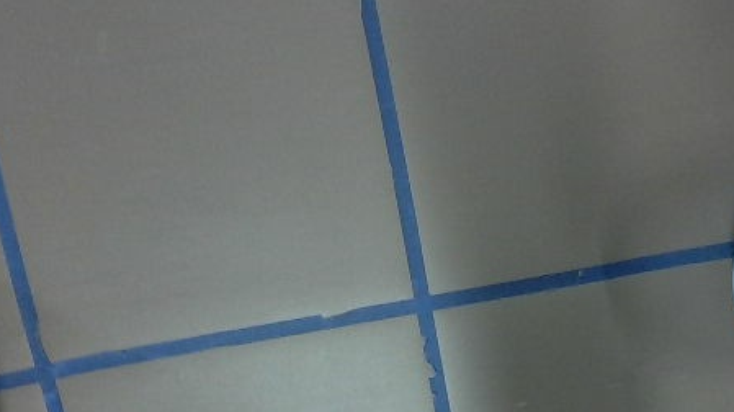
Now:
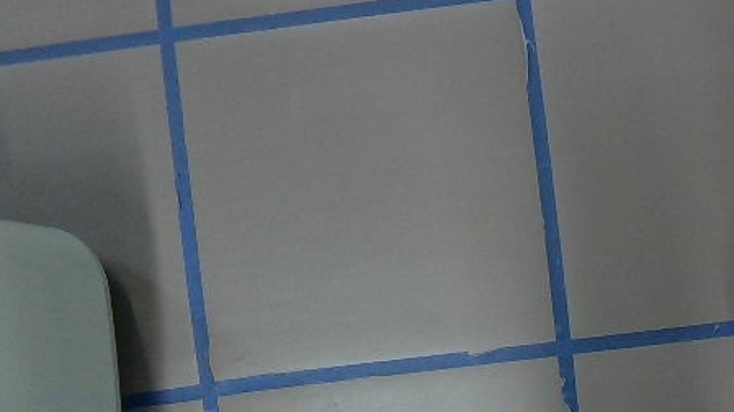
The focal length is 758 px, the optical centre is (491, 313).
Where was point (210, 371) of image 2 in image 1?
[44, 352]
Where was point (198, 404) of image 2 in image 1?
[36, 388]
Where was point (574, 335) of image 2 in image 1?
[433, 291]
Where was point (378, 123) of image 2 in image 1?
[200, 69]
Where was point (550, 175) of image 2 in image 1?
[395, 119]
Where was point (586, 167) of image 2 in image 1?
[433, 108]
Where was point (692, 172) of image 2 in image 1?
[548, 108]
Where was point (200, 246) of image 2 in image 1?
[15, 217]
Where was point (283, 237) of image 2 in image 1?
[107, 203]
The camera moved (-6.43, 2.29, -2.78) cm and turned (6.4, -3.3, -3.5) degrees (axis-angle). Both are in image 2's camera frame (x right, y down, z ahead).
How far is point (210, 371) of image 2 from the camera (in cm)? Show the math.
Match in image 1: (44, 352)
Lens distortion: small
Corrected for the turn = (44, 352) rotated by (-6.4, 3.3, 3.5) degrees = (93, 409)
Disparity in x = 93 - 210 = -117 px
Pixels from centre = 93 - 491 = -398 px
Depth = (focal length · move right - pixels from centre · move ahead) / disparity = (758 · (-6.43) - (-398) · (-2.78)) / (-117) = (-4873.94 - 1106.44) / (-117) = -5980.38 / (-117) = 51.1 cm
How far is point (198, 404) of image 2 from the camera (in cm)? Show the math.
Match in image 1: (36, 388)
Lens distortion: small
Corrected for the turn = (36, 388) rotated by (-6.4, 3.3, 3.5) degrees = (81, 445)
Disparity in x = 81 - 198 = -117 px
Pixels from centre = 81 - 491 = -410 px
Depth = (focal length · move right - pixels from centre · move ahead) / disparity = (758 · (-6.43) - (-410) · (-2.78)) / (-117) = (-4873.94 - 1139.8) / (-117) = -6013.74 / (-117) = 51.4 cm
